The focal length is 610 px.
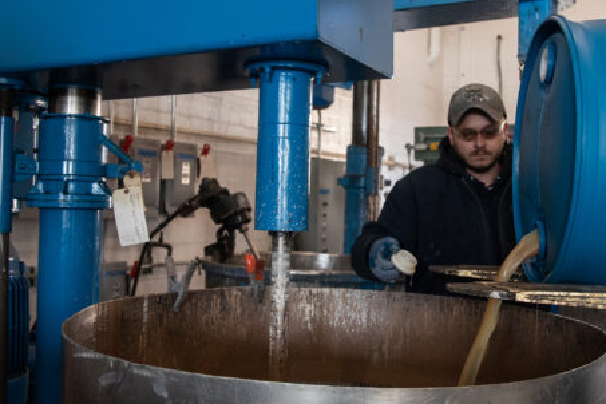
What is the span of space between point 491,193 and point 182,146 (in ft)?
5.39

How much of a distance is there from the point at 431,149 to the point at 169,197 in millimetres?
2507

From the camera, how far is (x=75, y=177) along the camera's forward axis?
1189mm

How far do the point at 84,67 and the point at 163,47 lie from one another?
0.20m

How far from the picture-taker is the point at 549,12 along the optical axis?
1.73 meters

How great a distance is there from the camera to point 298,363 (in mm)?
1165

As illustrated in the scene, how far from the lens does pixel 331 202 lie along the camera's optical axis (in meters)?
4.06

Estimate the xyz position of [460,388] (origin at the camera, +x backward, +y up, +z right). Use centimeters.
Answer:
(-57, -17, 15)

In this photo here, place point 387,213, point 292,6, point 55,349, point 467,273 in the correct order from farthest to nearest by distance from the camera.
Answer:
point 387,213
point 55,349
point 467,273
point 292,6

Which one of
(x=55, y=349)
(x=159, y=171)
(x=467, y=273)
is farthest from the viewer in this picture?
(x=159, y=171)

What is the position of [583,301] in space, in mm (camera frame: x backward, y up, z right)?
(-710, -119, 335)

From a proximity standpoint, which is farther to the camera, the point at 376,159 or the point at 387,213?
the point at 376,159

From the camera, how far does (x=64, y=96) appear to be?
119cm

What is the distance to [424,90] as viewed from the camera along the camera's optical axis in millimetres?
5847

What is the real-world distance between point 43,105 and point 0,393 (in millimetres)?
615

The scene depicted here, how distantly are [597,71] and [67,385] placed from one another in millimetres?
769

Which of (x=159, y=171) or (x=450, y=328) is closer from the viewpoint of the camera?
(x=450, y=328)

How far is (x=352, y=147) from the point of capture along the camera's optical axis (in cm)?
316

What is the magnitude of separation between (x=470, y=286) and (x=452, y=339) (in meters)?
0.33

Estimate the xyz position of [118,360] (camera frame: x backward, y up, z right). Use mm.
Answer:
(-640, -162, -188)

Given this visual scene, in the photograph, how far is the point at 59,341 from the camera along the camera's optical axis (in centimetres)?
120

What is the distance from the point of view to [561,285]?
2.54 feet

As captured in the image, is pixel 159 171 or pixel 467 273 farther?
pixel 159 171
